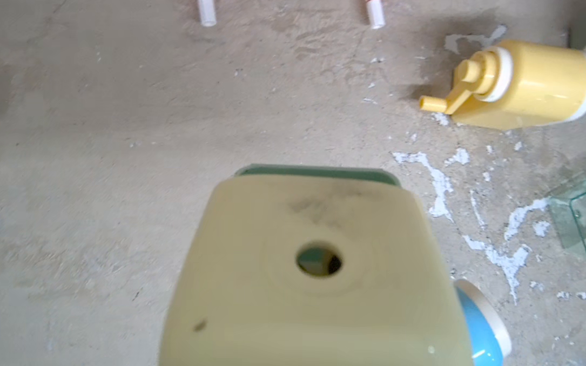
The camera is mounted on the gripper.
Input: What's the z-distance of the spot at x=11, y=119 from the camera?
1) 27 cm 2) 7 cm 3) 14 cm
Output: 1) 27 cm
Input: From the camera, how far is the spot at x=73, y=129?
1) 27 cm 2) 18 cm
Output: 1) 27 cm
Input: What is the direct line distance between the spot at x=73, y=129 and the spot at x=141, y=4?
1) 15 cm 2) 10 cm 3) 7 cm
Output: 2) 10 cm
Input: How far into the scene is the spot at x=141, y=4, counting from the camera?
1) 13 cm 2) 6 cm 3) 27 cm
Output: 3) 27 cm
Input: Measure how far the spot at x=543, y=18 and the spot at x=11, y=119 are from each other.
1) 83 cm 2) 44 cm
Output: 2) 44 cm
